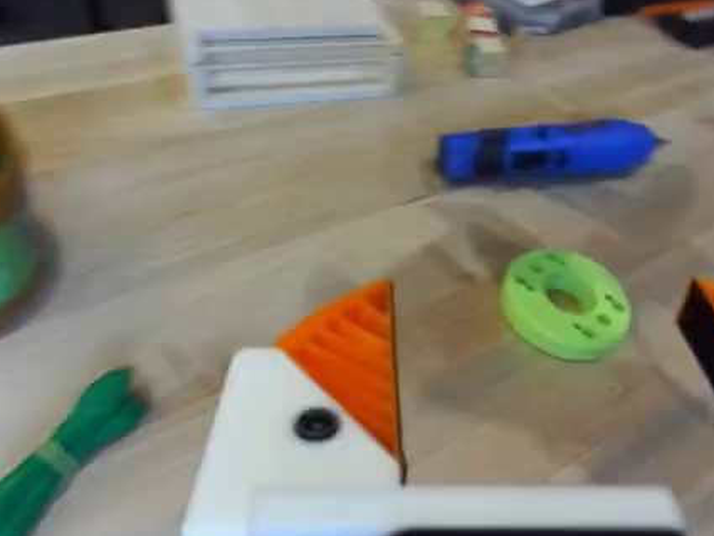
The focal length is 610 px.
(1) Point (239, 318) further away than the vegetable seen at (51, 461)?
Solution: yes
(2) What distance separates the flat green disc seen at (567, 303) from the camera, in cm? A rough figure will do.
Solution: Depth: 43 cm.
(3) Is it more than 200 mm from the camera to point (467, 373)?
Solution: yes
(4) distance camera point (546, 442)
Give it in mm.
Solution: 357 mm, roughly.
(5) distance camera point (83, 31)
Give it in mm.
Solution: About 2244 mm.
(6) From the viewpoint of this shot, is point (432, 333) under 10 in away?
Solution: no
